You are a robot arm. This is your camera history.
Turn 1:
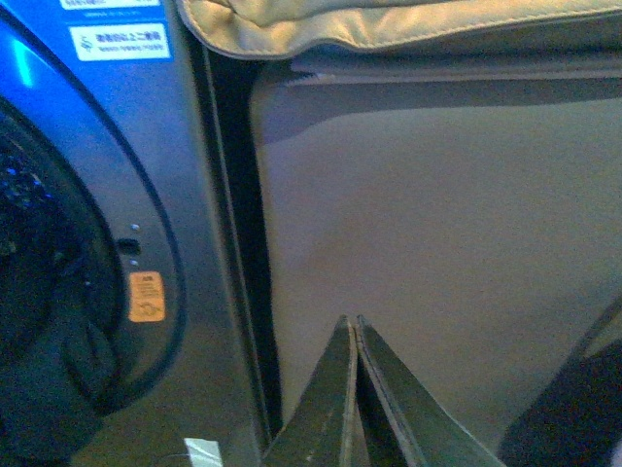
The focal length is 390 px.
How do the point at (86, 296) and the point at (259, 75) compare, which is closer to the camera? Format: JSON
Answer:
{"result": "point at (259, 75)"}
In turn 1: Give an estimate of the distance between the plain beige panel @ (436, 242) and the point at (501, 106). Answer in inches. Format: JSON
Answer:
{"result_in": 4.1}
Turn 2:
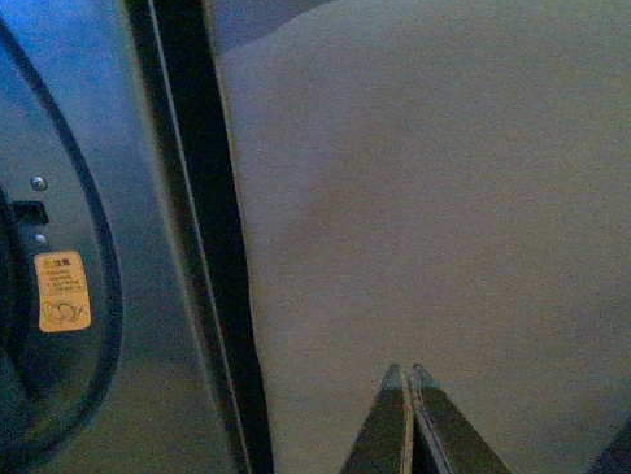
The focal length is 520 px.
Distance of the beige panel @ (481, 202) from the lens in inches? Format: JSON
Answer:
{"result_in": 10.7}
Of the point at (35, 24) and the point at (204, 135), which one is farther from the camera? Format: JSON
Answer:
{"result": "point at (204, 135)"}
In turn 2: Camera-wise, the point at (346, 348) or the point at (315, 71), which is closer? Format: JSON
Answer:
{"result": "point at (315, 71)"}
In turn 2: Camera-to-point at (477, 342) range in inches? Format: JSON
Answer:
{"result_in": 12.3}
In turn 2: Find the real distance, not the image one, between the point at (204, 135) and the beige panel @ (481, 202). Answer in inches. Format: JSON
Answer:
{"result_in": 6.1}
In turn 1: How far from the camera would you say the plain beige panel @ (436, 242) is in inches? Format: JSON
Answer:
{"result_in": 11.5}
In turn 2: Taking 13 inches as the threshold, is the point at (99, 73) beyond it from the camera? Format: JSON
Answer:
{"result": false}
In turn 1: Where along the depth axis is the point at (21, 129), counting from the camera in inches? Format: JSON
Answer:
{"result_in": 10.6}
